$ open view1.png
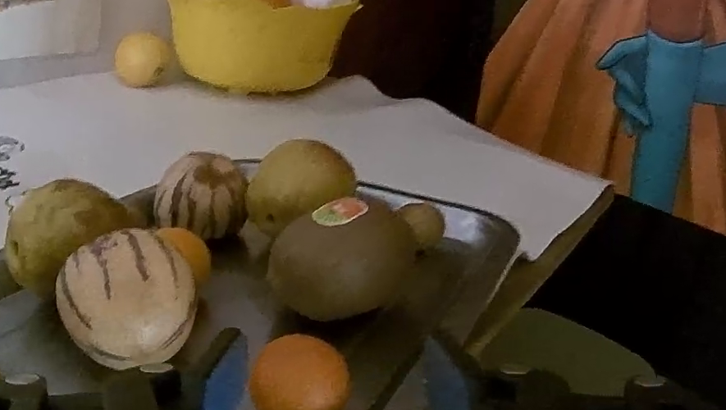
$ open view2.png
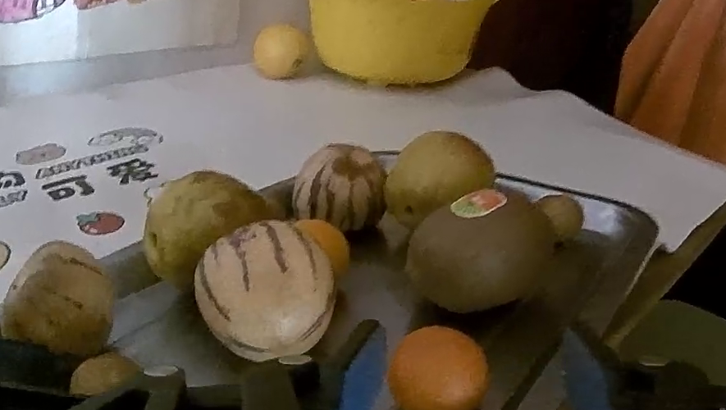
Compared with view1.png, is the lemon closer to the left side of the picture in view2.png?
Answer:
no
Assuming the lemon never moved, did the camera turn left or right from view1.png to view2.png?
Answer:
left
